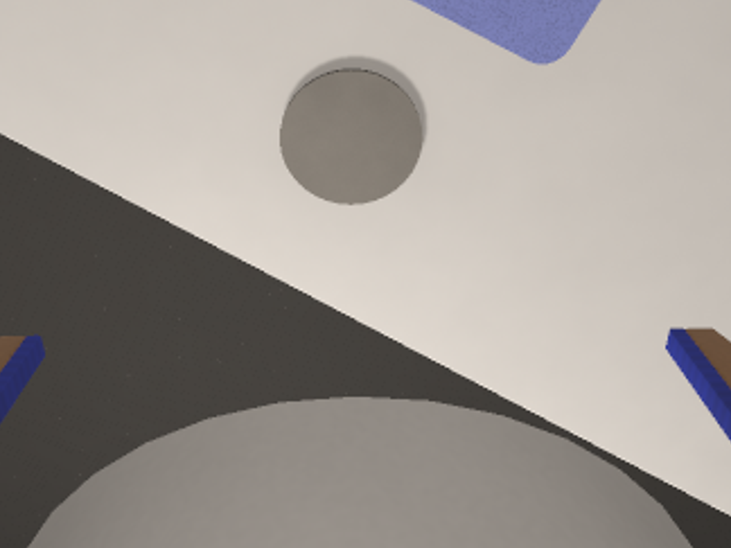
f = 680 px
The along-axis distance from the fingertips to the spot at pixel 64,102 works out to 29.1 cm.
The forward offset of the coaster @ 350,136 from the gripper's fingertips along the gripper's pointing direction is 28.9 cm.
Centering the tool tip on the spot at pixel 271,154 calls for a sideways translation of 4.8 cm left.
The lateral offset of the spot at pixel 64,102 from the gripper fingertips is 16.7 cm left.
